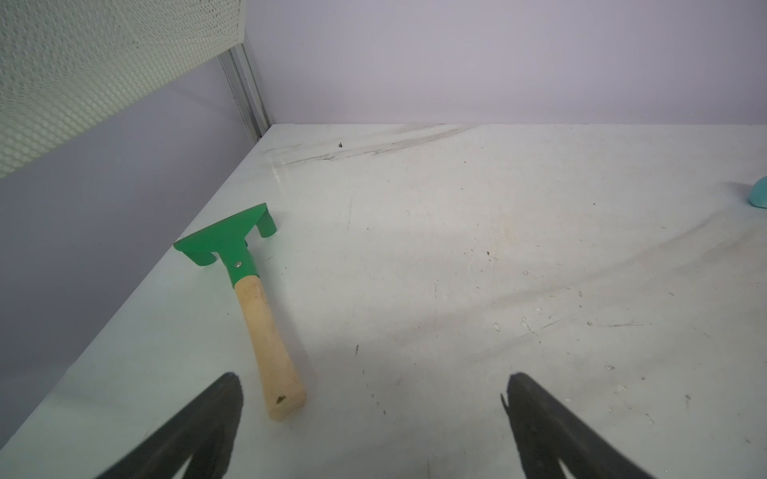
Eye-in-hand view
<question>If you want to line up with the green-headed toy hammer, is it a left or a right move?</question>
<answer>left</answer>
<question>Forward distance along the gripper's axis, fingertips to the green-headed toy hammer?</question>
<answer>12.6 centimeters ahead.</answer>
